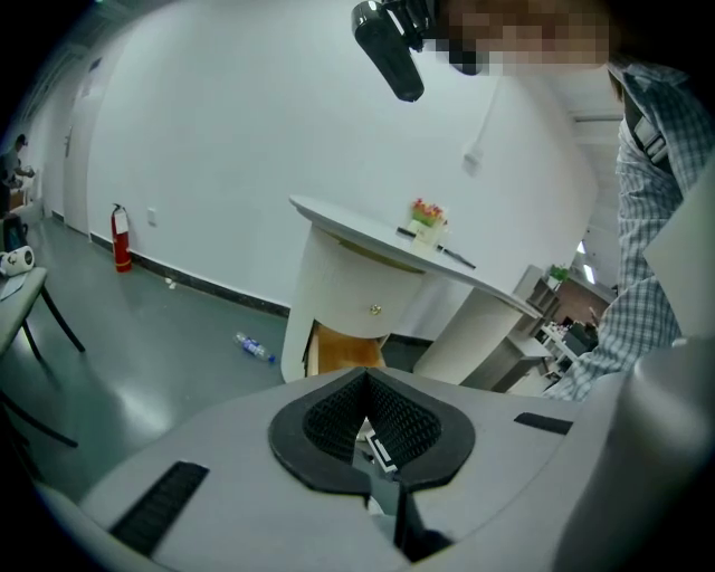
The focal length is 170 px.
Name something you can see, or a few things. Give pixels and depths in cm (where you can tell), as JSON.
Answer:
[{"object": "plastic bottle", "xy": [254, 350], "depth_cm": 74.0}, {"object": "fire extinguisher", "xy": [121, 239]}, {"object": "cabinet", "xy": [358, 279], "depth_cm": 37.7}]

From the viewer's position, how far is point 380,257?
0.344 meters

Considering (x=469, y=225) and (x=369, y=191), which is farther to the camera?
(x=469, y=225)

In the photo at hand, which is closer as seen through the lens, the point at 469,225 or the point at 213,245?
the point at 213,245

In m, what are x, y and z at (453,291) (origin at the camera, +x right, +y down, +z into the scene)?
(0.653, 0.028, 1.089)

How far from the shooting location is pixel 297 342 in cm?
54.8

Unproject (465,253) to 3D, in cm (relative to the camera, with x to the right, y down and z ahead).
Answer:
(67.1, -21.5, 95.8)

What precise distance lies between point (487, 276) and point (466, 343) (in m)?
0.618

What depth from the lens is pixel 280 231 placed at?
0.802 metres

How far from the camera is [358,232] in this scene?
0.266 metres

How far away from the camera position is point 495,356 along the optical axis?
3.832 ft

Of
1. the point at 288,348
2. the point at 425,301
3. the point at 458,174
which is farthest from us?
the point at 425,301

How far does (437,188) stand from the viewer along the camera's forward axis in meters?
0.770

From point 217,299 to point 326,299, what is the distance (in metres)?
0.951

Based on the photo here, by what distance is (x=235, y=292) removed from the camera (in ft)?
3.002

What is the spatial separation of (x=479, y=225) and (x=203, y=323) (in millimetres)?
1711

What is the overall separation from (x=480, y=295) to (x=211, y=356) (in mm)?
1315

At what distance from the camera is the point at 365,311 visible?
0.408 metres
